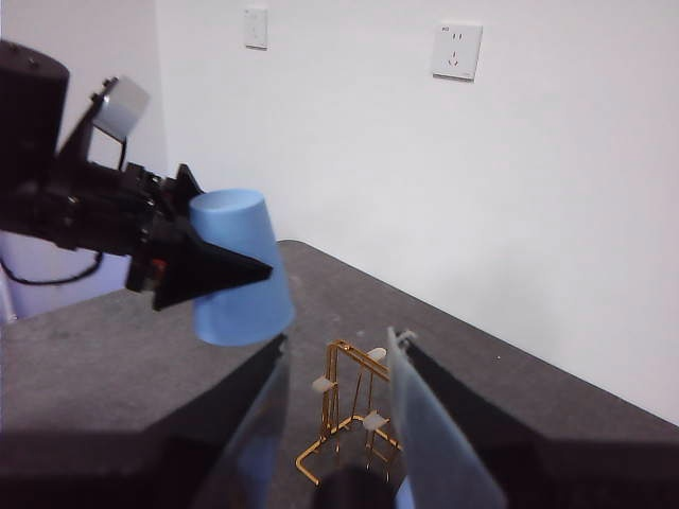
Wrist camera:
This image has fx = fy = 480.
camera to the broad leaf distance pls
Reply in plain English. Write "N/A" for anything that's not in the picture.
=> N/A
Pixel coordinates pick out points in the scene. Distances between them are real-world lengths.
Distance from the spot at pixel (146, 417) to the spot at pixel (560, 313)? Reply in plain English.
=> The spot at pixel (560, 313) and the spot at pixel (146, 417) sit about 68.5 cm from each other.
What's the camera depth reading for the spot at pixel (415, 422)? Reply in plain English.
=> The range from the camera to the spot at pixel (415, 422) is 10.6 cm.
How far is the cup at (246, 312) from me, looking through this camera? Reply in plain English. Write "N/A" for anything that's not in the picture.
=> The distance between the camera and the cup at (246, 312) comes out to 35.9 cm.
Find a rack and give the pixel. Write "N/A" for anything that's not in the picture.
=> (350, 414)
